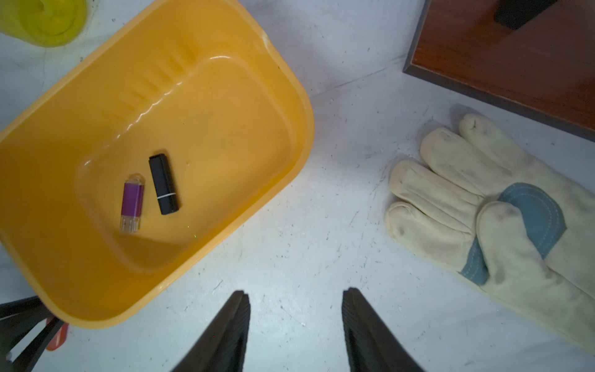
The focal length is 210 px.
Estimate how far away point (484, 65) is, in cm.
20.3
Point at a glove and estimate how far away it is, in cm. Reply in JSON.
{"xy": [467, 193], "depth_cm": 20.7}
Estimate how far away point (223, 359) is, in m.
0.07
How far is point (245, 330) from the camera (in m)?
0.10
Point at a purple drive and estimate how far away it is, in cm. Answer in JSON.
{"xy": [132, 203], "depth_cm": 21.0}
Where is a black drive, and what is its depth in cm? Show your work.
Position in the image: (163, 183)
Endpoints: (157, 154), (171, 212)
Size in the image = sqrt((171 - 157)^2 + (212 - 154)^2) = 60 px
True size ≈ 5.6 cm
Distance = focal length * true size / size in the image = 210 * 5.6 / 60 = 19.6 cm
